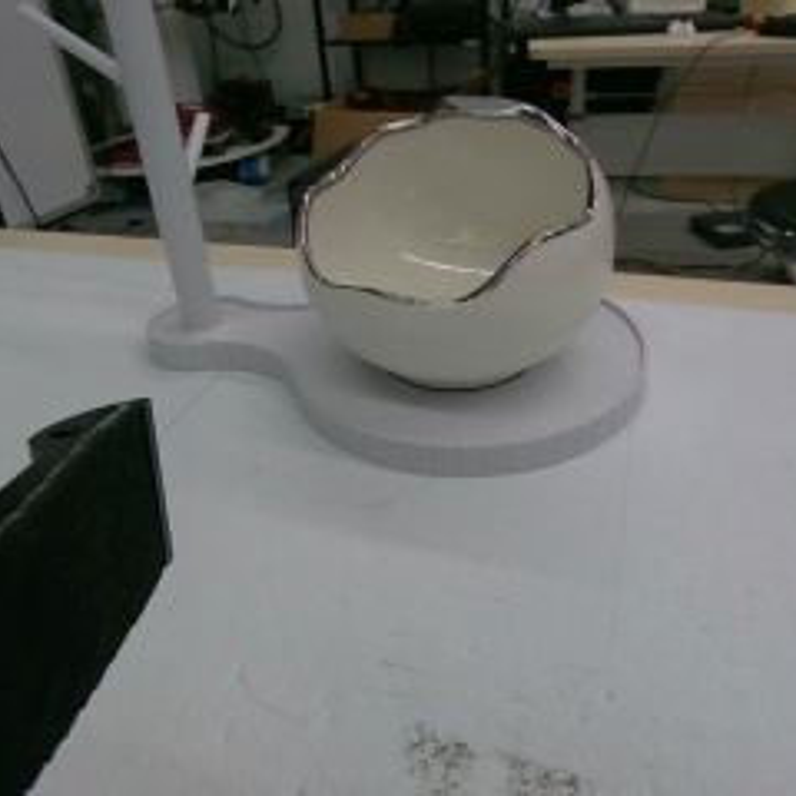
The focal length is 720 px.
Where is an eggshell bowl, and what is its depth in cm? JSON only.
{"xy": [456, 230], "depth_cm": 33.5}
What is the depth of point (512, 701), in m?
0.202
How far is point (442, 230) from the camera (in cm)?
33.6
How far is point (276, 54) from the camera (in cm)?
295.3
